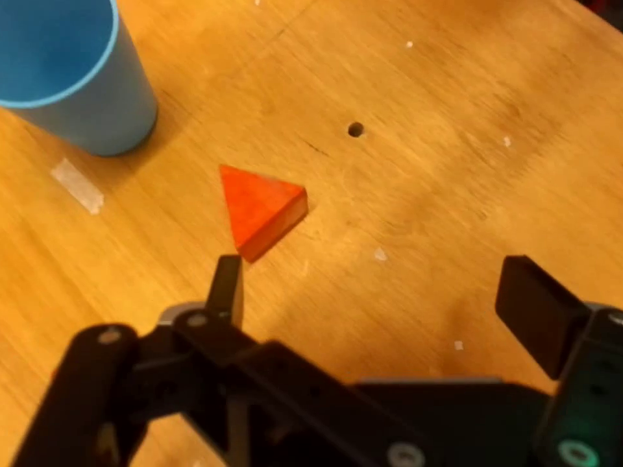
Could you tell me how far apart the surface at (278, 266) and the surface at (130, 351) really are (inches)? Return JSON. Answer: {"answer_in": 6.7}
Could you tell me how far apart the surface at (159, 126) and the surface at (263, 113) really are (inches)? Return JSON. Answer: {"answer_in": 2.6}
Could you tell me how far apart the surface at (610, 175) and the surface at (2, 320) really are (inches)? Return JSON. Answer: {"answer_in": 14.0}
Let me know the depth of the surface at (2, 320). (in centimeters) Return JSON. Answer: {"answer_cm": 26.4}
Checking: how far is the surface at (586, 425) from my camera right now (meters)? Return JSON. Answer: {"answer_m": 0.075}
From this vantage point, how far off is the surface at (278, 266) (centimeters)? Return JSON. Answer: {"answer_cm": 26.8}
